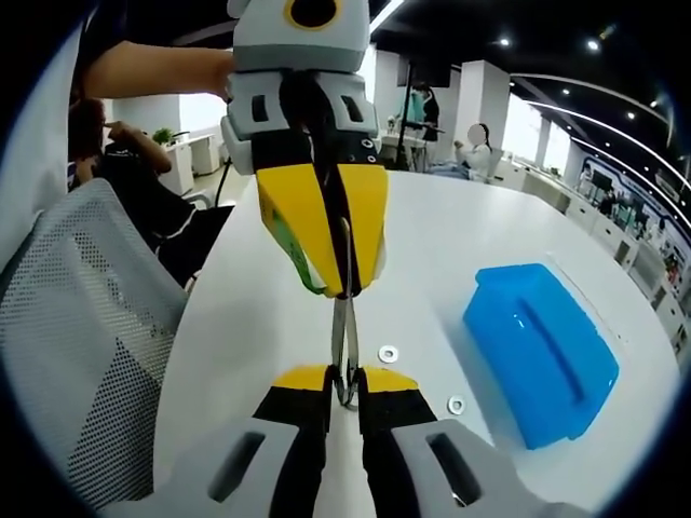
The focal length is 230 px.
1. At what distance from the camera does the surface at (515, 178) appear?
229.0cm or so.
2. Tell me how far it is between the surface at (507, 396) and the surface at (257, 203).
My estimate is 44.7cm.
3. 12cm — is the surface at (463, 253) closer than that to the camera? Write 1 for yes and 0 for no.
0
